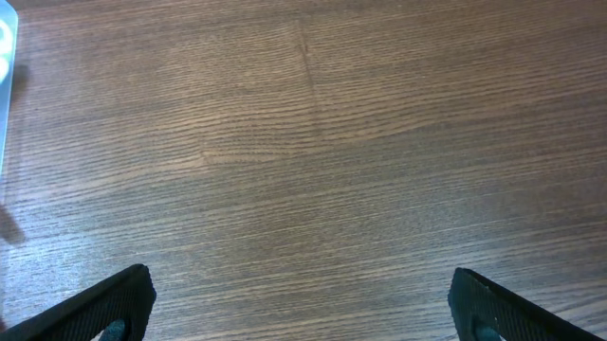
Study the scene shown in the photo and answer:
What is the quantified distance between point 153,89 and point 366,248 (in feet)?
0.556

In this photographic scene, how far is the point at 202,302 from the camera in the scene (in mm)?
165

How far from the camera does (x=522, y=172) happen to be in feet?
0.622

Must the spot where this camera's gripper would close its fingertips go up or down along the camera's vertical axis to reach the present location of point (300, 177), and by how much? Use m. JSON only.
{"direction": "up", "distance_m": 0.030}

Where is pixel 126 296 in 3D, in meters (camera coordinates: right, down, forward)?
(-0.046, 0.034, 0.081)

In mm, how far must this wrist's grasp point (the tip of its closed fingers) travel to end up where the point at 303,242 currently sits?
81

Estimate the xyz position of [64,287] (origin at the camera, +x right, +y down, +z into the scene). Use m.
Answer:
(-0.128, 0.064, 0.166)

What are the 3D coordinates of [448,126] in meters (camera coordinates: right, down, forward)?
(0.095, -0.028, 0.198)

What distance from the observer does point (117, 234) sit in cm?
17.5

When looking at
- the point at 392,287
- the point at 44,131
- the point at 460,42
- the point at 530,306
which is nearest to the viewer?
the point at 530,306

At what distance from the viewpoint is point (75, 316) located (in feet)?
0.209

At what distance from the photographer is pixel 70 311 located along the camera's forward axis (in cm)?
6.4

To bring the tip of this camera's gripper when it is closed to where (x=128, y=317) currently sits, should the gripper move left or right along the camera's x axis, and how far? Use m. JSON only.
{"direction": "left", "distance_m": 0.046}

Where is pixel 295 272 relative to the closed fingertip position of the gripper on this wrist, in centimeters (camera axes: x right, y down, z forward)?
(-0.3, 2.2, 7.5)

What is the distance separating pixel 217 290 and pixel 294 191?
6.9cm

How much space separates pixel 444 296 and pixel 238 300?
112 millimetres

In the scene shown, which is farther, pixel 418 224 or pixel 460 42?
pixel 460 42

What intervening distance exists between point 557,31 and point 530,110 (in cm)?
7.3

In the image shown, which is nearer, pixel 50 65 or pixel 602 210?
pixel 602 210

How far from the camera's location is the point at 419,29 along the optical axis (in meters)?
0.221

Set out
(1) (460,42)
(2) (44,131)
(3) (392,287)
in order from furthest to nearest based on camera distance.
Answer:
(1) (460,42)
(2) (44,131)
(3) (392,287)

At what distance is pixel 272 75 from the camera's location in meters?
0.208

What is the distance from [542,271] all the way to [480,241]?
0.037 metres

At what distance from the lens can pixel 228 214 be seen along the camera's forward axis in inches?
7.05

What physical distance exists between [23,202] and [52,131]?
0.046 meters

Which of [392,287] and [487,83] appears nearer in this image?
[392,287]

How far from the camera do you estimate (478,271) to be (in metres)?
0.172
